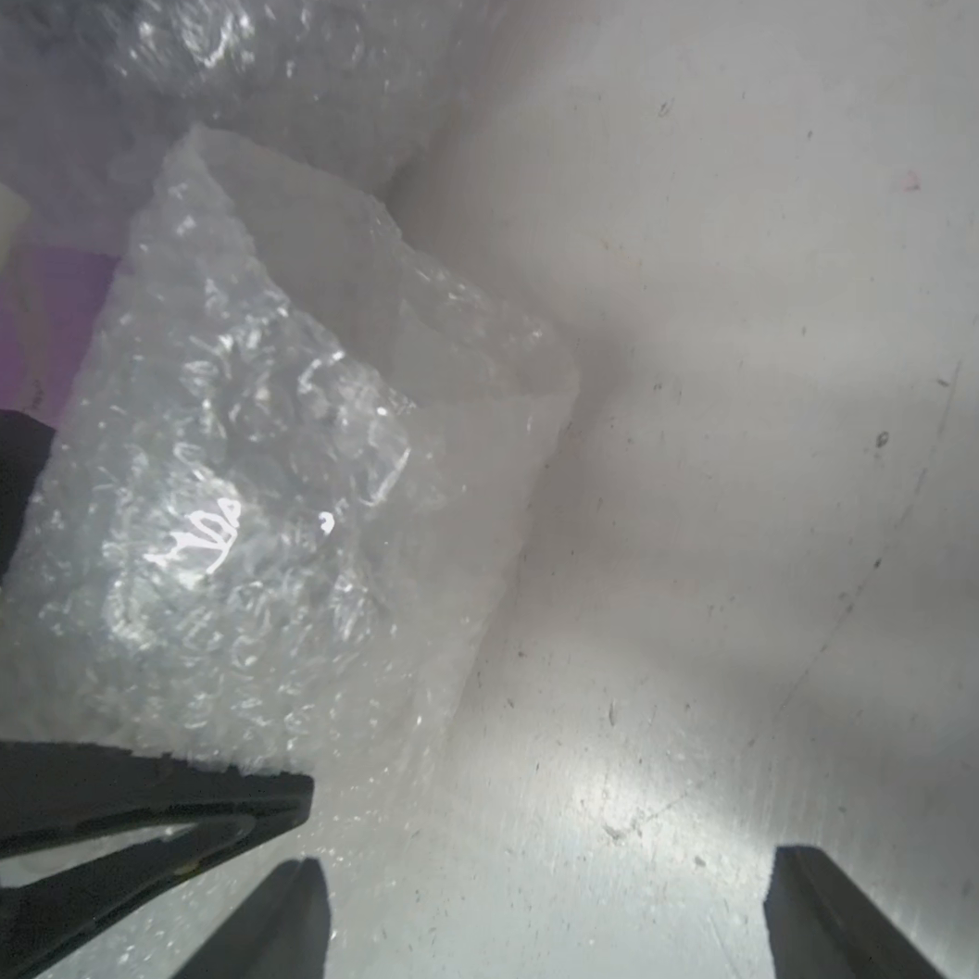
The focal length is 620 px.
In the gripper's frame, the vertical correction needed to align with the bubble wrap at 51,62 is 11.2 centimetres up.
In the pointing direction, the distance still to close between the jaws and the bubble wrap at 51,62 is 10.7 centimetres.
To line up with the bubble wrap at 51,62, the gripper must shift left.
